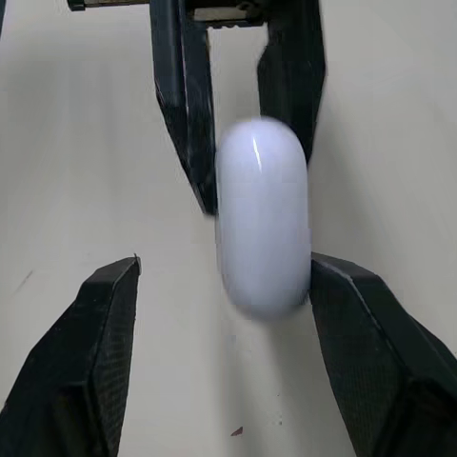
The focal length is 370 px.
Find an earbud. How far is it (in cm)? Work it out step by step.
Pixel: (263, 235)
Endpoints: (257, 118), (267, 319)
Apparent span = sqrt((267 - 257)^2 + (319 - 118)^2) = 201 px
Physical span ≈ 4.9 cm
Distance from the camera = focal length * physical span / apparent span = 370 * 4.9 / 201 = 9.0 cm
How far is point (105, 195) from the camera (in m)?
0.243
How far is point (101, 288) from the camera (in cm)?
7.6
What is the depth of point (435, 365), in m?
0.061
